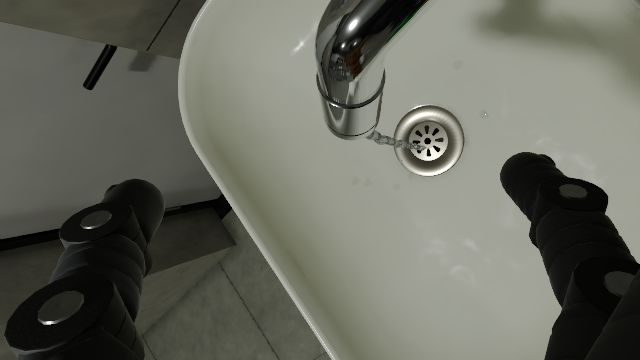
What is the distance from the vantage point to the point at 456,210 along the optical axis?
0.421 meters

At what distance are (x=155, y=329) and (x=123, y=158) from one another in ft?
3.860

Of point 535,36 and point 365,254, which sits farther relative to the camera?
point 365,254

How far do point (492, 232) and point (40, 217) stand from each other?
1043 mm

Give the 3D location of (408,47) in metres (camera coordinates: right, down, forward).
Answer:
(0.092, -0.137, 0.429)

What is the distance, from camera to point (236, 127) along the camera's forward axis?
19.15 inches

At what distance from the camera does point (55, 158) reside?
2.841 feet

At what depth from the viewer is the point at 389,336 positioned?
1.396 ft

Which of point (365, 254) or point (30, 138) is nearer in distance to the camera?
point (365, 254)

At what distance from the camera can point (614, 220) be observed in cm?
34.9

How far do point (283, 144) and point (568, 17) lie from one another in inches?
11.92

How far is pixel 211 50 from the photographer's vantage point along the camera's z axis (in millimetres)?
459

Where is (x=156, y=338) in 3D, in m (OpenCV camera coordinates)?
(-0.748, 0.725, 1.894)

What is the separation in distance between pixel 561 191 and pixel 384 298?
1.164 feet

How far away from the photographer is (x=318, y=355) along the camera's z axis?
1.473 m

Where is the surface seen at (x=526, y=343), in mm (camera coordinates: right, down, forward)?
(186, 147, 372)

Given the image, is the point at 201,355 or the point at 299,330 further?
the point at 201,355

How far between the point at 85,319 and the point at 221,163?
14.79 inches

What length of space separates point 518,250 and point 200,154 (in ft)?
1.099

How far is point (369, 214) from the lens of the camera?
460mm

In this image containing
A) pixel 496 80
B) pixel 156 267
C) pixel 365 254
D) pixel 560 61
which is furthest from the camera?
pixel 156 267

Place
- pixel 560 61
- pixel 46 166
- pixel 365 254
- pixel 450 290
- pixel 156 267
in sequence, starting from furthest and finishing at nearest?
pixel 156 267, pixel 46 166, pixel 365 254, pixel 450 290, pixel 560 61

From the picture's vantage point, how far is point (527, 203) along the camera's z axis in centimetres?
11.7
